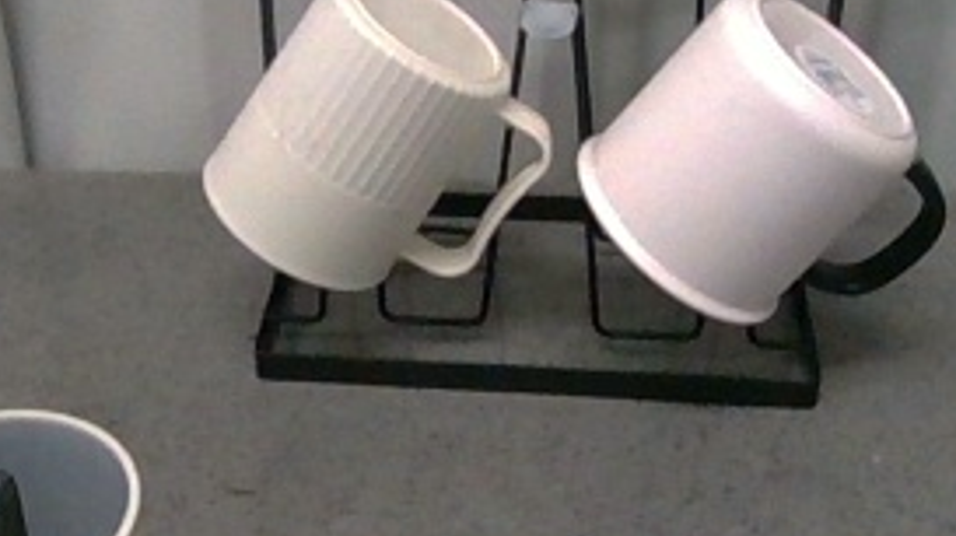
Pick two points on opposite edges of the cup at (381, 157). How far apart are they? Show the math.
True span: about 11.5 cm
Edges: (302, 278), (472, 20)
Span in pixels = sqrt((472 - 302)^2 + (278 - 20)^2) = 309 px
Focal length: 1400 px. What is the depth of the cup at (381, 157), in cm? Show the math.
Distance = focal length * true span / span in pixels = 1400 * 11.5 / 309 = 52.1 cm
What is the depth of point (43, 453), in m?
0.398
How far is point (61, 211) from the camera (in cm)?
67.6
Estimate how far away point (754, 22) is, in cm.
47.6
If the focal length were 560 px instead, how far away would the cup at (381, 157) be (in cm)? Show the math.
Distance = focal length * true span / span in pixels = 560 * 11.5 / 309 = 20.8 cm
